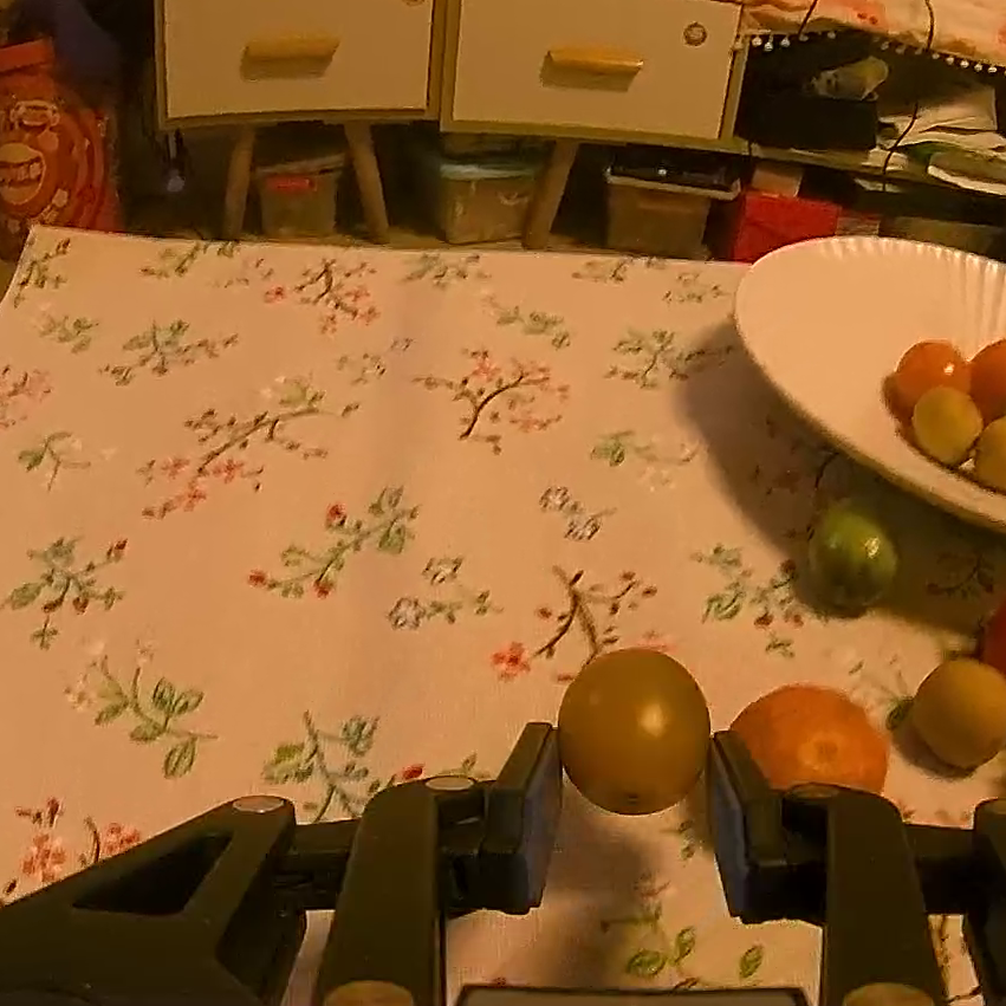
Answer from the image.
Carrying the green fruit @ (850, 555) to the olive-brown round fruit @ (635, 728) means a horizontal move to the left in the frame.
In the frame, the olive-brown round fruit @ (635, 728) relative to the small yellow fruit @ (966, 711) is on the left.
toward the floral cloth @ (186, 472), the camera-relative depth direction for the olive-brown round fruit @ (635, 728): farther
Carrying the floral cloth @ (186, 472) to the green fruit @ (850, 555) means a horizontal move to the right in the frame.
The olive-brown round fruit @ (635, 728) is the target; the vertical direction the green fruit @ (850, 555) needs to travel in the image is down.
The small yellow fruit @ (966, 711) is the target; the vertical direction the green fruit @ (850, 555) needs to travel in the image is down.
the depth move for the olive-brown round fruit @ (635, 728) to reach the small yellow fruit @ (966, 711), relative to the camera, is farther
